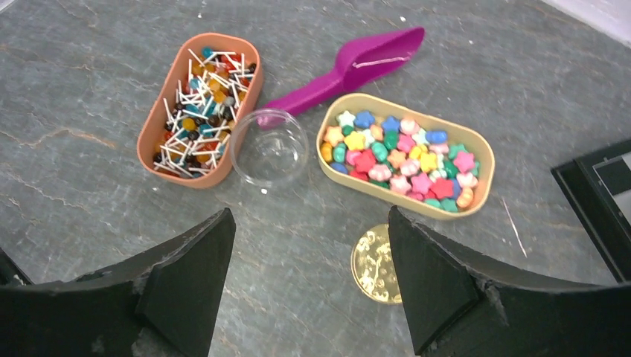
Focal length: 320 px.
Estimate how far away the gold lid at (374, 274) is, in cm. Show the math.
True size ≈ 7.4 cm
Edges: (367, 231), (379, 302)
Size in the image = √((379 - 367)² + (302 - 231)²) = 72 px
Distance = focal length · true size / size in the image = 320 · 7.4 / 72 = 32.9 cm
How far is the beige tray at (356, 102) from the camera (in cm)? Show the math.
True size ≈ 19.1 cm
Edges: (320, 129), (490, 186)
Size in the image = √((490 - 320)² + (186 - 129)²) = 179 px
Distance = focal length · true size / size in the image = 320 · 19.1 / 179 = 34.1 cm
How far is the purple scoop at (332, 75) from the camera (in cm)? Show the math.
True size ≈ 20.8 cm
Edges: (268, 107), (423, 30)
Size in the image = √((423 - 268)² + (107 - 30)²) = 173 px
Distance = focal length · true size / size in the image = 320 · 20.8 / 173 = 38.5 cm
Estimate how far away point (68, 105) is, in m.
0.417
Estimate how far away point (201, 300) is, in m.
0.107
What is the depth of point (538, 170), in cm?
38.3
